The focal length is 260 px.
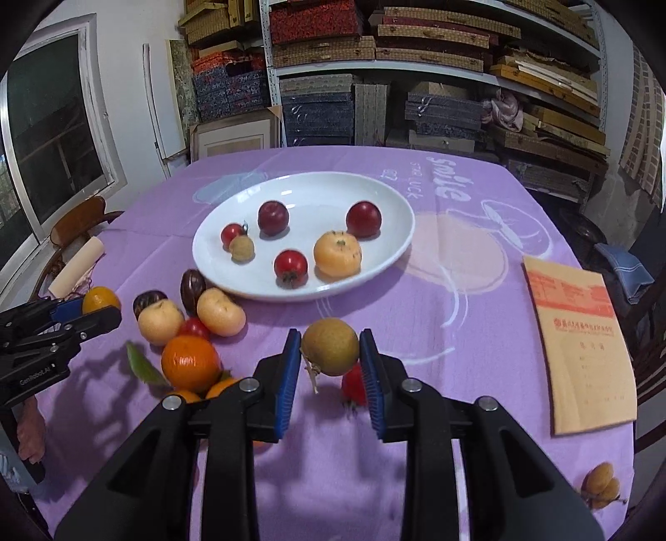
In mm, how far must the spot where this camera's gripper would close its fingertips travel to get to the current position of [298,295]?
71

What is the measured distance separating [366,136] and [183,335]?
52.92 inches

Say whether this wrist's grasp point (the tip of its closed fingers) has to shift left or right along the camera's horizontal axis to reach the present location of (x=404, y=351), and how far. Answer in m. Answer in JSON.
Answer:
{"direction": "right", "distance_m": 0.059}

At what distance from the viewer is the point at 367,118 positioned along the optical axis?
1150 millimetres

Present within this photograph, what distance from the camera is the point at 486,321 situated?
0.200 m

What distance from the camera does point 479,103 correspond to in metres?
0.907

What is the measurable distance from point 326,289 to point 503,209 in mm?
357

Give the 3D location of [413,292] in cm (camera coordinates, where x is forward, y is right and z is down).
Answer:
(23.4, 8.1, 1.7)

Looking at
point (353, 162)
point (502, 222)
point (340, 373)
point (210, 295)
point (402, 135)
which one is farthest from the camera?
point (402, 135)

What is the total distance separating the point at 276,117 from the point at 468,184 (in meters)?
1.126

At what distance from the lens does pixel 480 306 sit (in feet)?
0.701

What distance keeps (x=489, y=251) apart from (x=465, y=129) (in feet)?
3.686

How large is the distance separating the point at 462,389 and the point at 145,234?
0.510 meters

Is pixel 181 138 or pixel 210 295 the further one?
pixel 181 138

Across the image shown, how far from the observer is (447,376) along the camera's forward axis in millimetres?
168

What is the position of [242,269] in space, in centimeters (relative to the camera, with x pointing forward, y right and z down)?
(26.3, -9.2, -0.5)

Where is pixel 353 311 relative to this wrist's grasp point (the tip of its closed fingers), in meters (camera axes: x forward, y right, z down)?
(0.094, 0.021, -0.004)

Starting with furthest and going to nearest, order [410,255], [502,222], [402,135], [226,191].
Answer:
[402,135], [226,191], [502,222], [410,255]

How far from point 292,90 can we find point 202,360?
4.682 ft

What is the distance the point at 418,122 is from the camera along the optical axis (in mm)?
1052

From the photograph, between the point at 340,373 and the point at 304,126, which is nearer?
the point at 340,373

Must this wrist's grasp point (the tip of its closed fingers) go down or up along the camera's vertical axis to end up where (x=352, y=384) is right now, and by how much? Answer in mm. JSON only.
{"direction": "down", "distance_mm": 33}

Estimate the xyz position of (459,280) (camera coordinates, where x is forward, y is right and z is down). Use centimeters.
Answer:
(24.0, 13.6, 0.7)

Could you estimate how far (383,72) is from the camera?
3.368 feet

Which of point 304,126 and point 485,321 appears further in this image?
point 304,126

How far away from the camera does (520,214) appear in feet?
1.109

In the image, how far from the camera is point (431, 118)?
3.344ft
